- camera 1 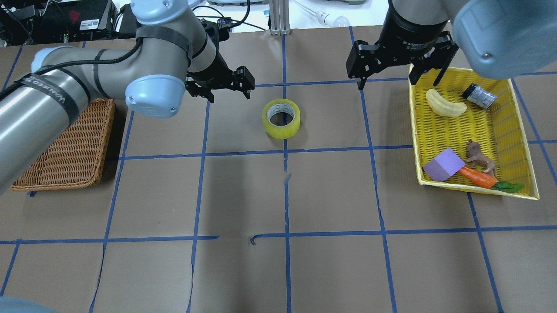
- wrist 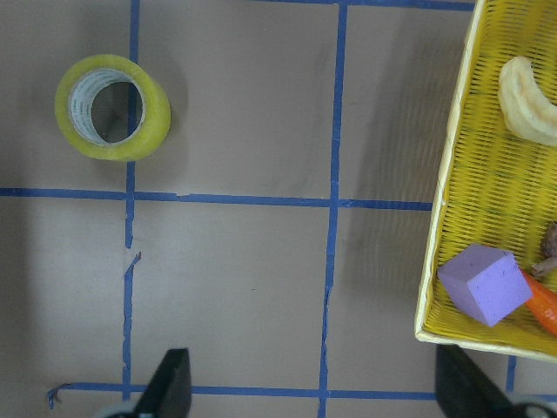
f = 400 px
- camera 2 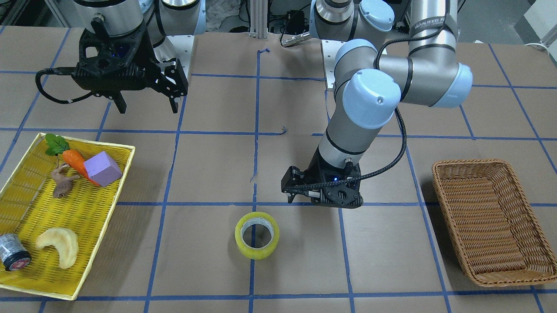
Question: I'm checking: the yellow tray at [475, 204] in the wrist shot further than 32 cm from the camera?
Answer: Yes

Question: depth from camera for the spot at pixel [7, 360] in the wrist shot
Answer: 49.8 cm

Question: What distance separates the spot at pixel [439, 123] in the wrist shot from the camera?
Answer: 48.4 cm

